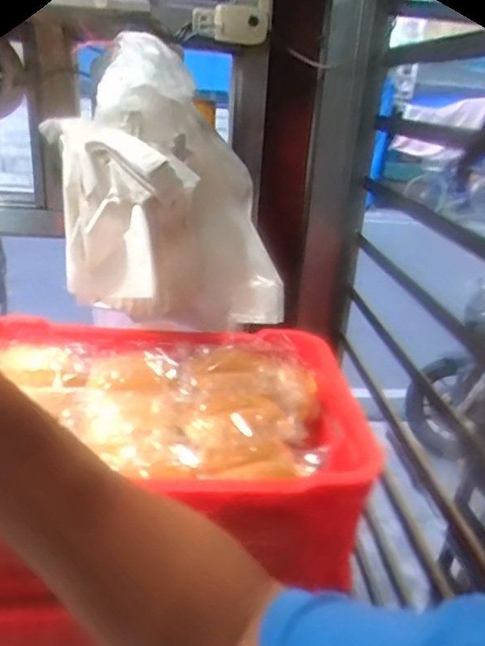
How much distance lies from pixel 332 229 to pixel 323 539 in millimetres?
617

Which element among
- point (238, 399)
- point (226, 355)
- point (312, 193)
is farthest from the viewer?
point (312, 193)

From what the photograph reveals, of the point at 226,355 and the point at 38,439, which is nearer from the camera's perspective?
the point at 38,439

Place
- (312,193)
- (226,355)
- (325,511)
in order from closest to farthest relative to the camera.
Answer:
(325,511) < (226,355) < (312,193)

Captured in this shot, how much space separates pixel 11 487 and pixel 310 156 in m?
0.921

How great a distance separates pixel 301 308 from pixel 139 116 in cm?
52.0

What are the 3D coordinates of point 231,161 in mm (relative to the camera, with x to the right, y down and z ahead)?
(-18, -259, 898)

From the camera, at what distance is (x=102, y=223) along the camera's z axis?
2.524 ft

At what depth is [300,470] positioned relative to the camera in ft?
2.041

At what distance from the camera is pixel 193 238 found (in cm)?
85.6

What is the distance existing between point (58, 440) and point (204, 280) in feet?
1.998

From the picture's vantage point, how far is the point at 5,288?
2.746m

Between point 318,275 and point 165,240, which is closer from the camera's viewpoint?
point 165,240

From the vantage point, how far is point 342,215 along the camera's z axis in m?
1.039

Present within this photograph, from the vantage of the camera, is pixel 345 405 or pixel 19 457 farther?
pixel 345 405

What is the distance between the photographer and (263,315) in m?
0.886

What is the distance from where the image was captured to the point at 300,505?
0.580 meters

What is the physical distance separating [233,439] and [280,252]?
1.841 ft

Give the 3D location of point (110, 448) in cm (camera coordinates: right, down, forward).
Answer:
(-15.0, 14.3, 62.6)

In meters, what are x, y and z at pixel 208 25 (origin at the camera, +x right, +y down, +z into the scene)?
(-0.054, -0.482, 0.907)

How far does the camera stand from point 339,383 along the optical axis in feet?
2.582

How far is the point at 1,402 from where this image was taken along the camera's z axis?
28.3cm

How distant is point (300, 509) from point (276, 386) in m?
0.224
